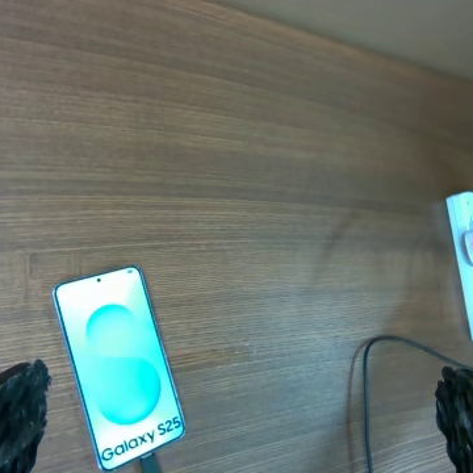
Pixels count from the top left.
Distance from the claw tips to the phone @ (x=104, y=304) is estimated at 11 inches.
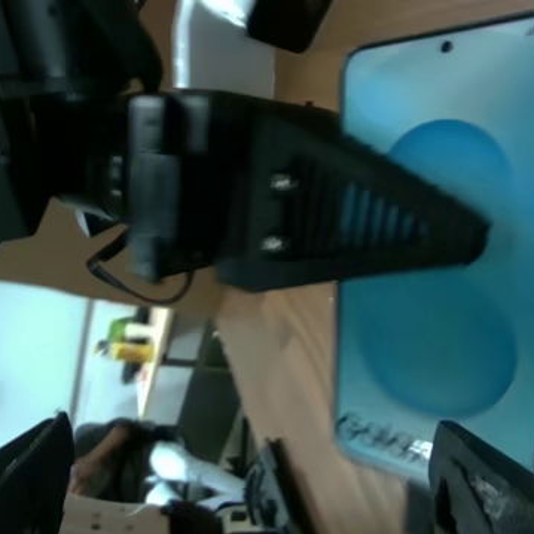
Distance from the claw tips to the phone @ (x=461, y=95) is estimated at 4 inches.
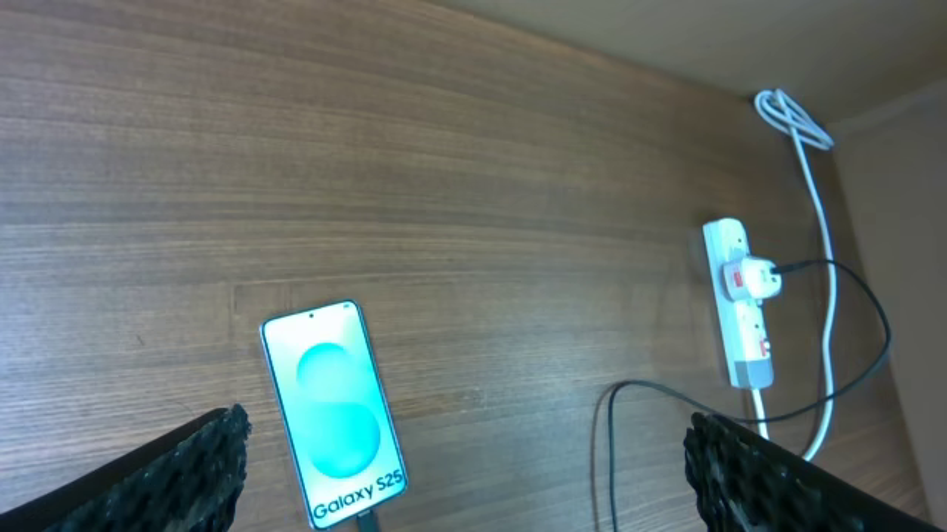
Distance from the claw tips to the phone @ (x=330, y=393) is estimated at 10 inches.
